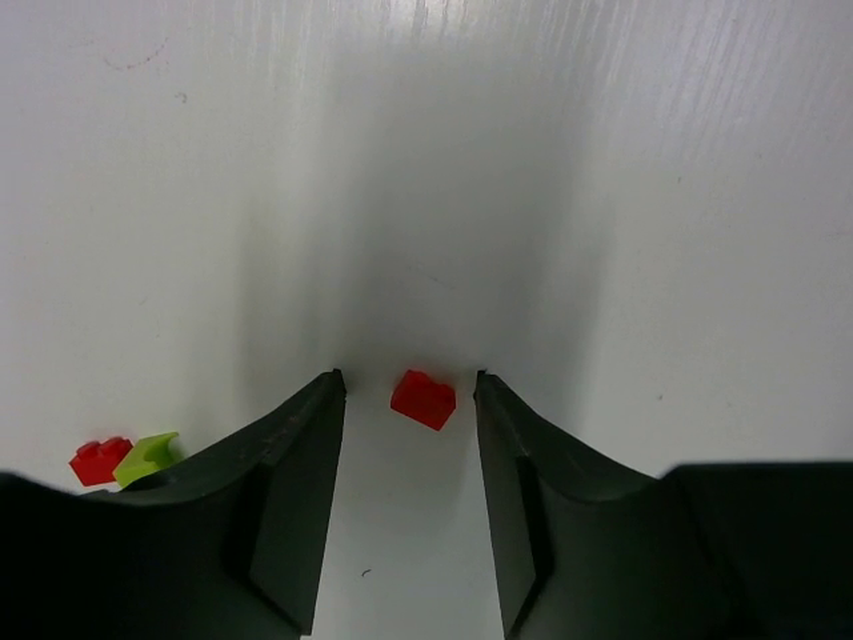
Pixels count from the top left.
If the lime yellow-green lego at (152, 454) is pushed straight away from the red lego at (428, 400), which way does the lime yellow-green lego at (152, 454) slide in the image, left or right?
left
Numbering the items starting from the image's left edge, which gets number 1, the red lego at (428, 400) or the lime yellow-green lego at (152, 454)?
the lime yellow-green lego
